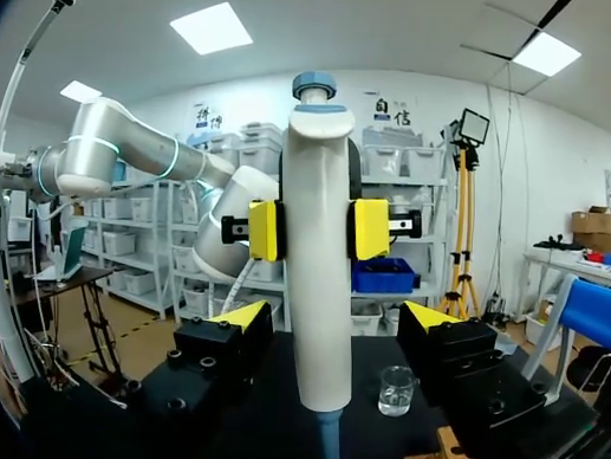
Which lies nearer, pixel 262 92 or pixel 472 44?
pixel 472 44

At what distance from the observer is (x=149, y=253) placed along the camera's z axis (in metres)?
2.666

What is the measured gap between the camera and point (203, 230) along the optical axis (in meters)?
0.348

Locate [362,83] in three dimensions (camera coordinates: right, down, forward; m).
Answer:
(0.542, -1.484, 2.177)

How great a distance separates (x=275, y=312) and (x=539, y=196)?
3.040 metres

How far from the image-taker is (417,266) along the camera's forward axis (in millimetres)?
2149

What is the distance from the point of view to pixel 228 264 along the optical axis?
335 mm

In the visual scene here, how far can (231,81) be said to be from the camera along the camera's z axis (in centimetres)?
243.8

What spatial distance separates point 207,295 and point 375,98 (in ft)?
8.081

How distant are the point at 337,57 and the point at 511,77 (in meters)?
1.932

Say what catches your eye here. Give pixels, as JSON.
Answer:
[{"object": "plunger", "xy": [313, 85]}, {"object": "pipette", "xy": [313, 293]}]

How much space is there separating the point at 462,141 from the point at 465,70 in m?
1.242

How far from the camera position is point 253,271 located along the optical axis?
1963 mm

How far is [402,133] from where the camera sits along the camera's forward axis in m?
2.128

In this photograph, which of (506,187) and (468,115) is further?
(506,187)

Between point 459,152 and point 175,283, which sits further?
point 175,283

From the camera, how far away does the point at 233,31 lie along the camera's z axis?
155.4 cm

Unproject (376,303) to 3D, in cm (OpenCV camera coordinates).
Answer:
(60.3, 65.1, 204.6)
